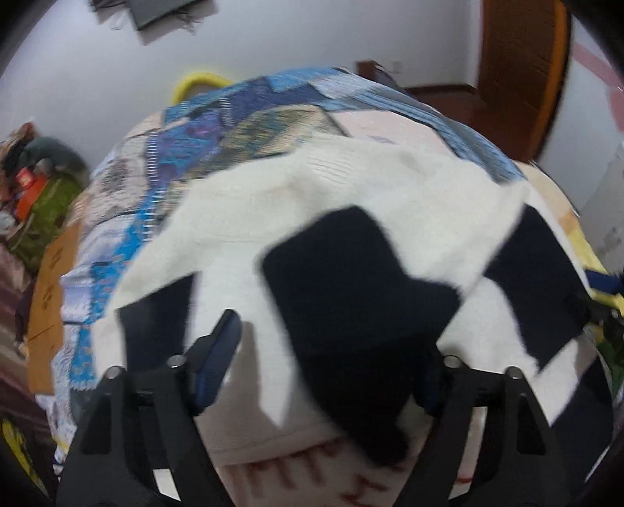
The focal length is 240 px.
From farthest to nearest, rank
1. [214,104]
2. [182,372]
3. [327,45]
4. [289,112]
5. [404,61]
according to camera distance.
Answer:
1. [404,61]
2. [327,45]
3. [214,104]
4. [289,112]
5. [182,372]

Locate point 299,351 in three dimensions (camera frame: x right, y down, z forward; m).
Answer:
(-0.006, 0.048, 0.109)

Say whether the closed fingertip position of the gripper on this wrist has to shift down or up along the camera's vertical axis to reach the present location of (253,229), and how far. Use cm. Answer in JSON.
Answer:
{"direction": "up", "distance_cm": 5.1}

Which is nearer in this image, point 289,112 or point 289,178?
point 289,178

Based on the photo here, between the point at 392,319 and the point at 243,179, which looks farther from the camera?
the point at 243,179

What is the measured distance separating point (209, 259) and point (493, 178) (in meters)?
0.271

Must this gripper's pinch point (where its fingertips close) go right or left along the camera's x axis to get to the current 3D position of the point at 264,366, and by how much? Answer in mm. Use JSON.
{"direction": "left", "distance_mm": 24}

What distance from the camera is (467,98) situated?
140.1cm

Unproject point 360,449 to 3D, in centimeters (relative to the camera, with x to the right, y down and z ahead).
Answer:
(2.2, 9.1, 8.1)

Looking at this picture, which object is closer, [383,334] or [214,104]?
[383,334]

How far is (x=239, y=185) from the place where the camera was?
0.188m

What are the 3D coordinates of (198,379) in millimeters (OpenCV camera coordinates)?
(-37, 41, 63)

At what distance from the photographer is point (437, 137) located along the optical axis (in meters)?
0.209

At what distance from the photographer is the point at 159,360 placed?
12.6 cm

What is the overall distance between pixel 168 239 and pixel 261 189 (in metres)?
0.091

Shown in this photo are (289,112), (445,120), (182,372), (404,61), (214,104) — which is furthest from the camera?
(404,61)

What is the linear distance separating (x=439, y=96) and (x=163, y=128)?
1.915 metres

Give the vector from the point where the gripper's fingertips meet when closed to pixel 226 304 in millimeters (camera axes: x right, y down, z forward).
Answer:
(-52, -3, 6)

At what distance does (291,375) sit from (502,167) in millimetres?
277

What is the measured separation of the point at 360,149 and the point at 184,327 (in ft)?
0.611

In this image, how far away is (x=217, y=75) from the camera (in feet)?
3.111

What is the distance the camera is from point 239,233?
0.169m

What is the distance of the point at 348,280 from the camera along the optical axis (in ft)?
0.379

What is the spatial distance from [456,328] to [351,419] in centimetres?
6.8

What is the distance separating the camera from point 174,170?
1.217 feet

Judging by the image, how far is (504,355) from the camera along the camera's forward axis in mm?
92

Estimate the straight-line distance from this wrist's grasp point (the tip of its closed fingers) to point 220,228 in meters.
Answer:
0.098
